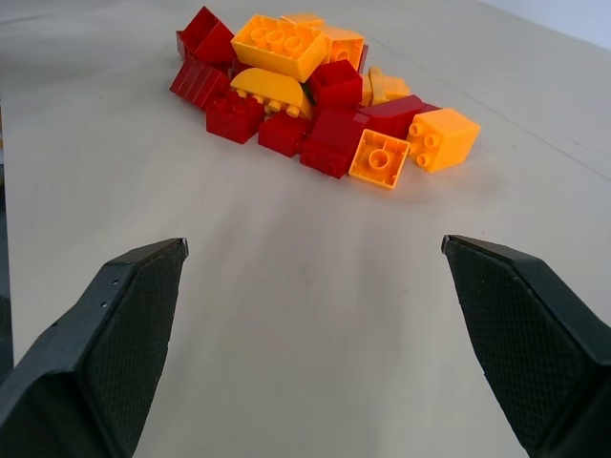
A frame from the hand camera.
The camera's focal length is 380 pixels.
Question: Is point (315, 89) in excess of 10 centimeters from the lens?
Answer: Yes

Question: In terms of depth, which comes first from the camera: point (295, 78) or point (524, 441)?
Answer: Point (524, 441)

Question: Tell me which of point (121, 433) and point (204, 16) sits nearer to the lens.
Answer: Point (121, 433)

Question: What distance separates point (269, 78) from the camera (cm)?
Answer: 27 centimeters

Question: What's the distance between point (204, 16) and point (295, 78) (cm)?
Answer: 11 centimeters

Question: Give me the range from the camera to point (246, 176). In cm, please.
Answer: 24 centimeters

